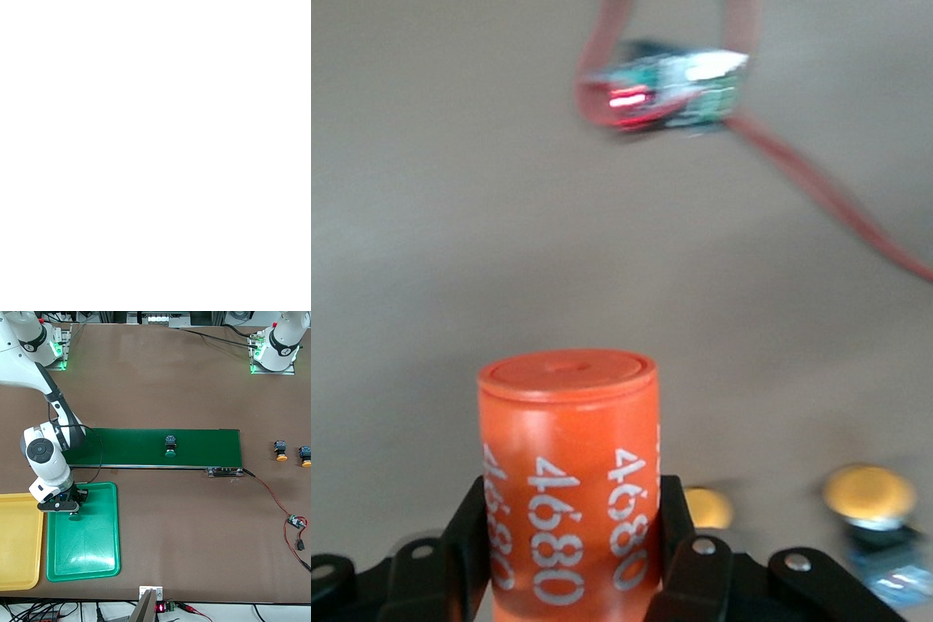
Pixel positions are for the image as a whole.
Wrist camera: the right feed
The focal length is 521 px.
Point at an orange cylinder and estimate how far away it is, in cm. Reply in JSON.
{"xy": [567, 476], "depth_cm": 11.5}
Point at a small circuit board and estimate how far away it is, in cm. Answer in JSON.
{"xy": [668, 86], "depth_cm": 24.1}
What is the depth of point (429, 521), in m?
0.313
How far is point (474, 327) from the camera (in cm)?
28.2
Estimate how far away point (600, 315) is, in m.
0.281
